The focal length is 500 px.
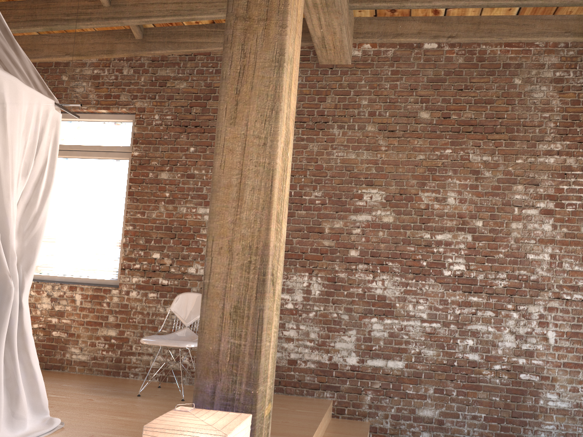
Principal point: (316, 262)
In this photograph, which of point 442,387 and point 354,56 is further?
point 354,56

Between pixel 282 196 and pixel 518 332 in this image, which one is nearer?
pixel 282 196

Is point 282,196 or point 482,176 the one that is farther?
point 482,176

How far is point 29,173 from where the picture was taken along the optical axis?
121 inches

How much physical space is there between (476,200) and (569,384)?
5.88 feet

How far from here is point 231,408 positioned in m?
2.09

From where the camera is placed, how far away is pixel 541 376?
438cm

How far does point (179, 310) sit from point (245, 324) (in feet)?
9.20

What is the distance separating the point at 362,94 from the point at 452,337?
2.43m

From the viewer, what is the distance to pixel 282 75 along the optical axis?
7.06ft

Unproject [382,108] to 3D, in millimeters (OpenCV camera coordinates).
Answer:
(621, -1446, 4746)

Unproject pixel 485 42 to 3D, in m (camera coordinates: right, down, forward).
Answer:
(1.56, -2.03, 4.64)

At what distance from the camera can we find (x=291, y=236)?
15.7 ft

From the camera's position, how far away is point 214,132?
497cm

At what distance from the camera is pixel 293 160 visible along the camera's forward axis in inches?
190

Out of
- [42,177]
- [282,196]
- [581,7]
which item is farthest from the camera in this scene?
[581,7]

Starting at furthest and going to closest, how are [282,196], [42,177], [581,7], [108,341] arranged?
[108,341], [581,7], [42,177], [282,196]

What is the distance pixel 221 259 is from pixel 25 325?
1693 millimetres

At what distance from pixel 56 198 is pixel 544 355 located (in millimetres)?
5040

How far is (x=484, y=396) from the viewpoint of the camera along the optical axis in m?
4.45

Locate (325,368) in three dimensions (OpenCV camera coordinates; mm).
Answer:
(92, 991, 4668)

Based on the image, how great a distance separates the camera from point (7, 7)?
4666mm

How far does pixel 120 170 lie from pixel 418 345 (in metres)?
3.47
